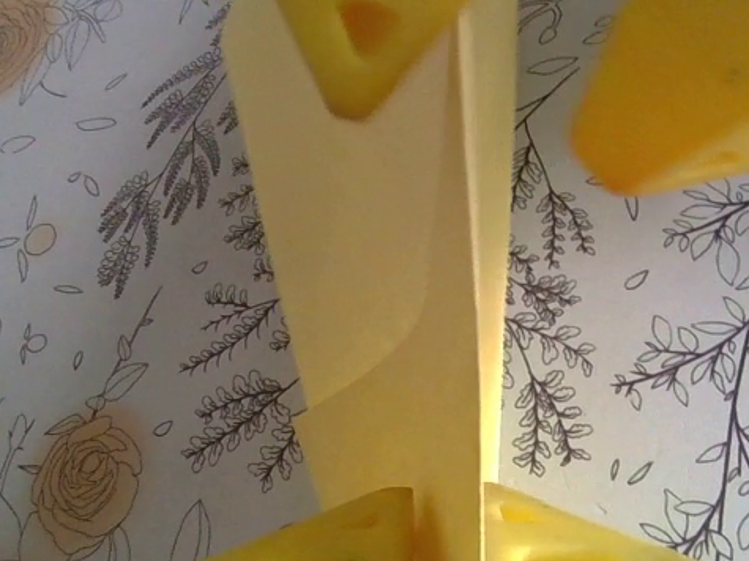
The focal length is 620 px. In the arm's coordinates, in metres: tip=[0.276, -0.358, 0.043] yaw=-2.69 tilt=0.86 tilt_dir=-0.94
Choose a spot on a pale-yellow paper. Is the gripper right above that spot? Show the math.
Pale-yellow paper: pixel (385, 210)
Going straight down, the gripper lands at: (465, 520)
Offset right in the picture ≈ -0.013 m
Offset up in the picture ≈ 0.062 m
Picture right, in the arm's axes = (cos(yaw), sin(yaw)) = (cos(-2.69), sin(-2.69)) = (-0.900, -0.436)
Picture up, in the arm's axes = (-sin(yaw), cos(yaw)) = (0.436, -0.900)
Move = offset right × picture right + offset up × picture up = -0.013 × (-0.900, -0.436) + 0.062 × (0.436, -0.900) = (0.039, -0.050) m
Goal = tip + move = (0.276, -0.358) + (0.039, -0.050) = (0.315, -0.408) m
Length of the move = √(0.039² + (-0.050)²) = 0.063 m
Lined up (within 0.02 m)? 0.063 ≥ 0.02, so no
